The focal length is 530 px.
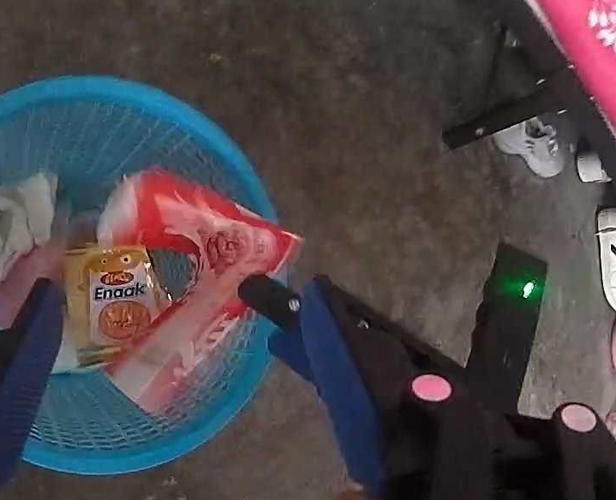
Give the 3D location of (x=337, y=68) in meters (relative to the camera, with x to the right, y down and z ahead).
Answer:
(0.050, -0.263, 0.741)

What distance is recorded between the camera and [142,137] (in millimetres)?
363

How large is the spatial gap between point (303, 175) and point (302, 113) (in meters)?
0.09

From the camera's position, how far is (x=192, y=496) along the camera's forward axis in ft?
1.82

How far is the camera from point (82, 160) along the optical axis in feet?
1.25

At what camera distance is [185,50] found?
597 millimetres

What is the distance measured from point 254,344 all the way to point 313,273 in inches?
11.96

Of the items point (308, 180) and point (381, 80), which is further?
point (381, 80)

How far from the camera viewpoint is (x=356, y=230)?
71.7cm

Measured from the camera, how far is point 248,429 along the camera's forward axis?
0.61 metres

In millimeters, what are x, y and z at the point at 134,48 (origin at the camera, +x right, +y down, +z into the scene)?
(-199, -234, 556)

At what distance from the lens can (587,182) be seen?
121.8 centimetres

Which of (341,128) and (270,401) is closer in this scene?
(270,401)

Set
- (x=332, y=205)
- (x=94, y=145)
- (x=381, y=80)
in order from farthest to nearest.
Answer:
(x=381, y=80) → (x=332, y=205) → (x=94, y=145)

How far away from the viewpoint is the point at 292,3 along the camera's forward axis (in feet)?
2.33

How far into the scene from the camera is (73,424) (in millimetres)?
309

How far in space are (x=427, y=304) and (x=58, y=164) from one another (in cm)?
57.5

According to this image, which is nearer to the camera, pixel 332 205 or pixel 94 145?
pixel 94 145

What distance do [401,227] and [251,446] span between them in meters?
0.37

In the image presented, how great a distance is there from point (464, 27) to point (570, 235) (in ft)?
1.70

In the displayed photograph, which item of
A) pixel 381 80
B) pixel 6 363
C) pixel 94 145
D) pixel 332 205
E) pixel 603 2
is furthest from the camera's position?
pixel 381 80

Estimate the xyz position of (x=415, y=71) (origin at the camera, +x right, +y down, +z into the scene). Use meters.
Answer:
(0.192, -0.293, 0.851)

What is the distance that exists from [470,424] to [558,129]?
1.19m
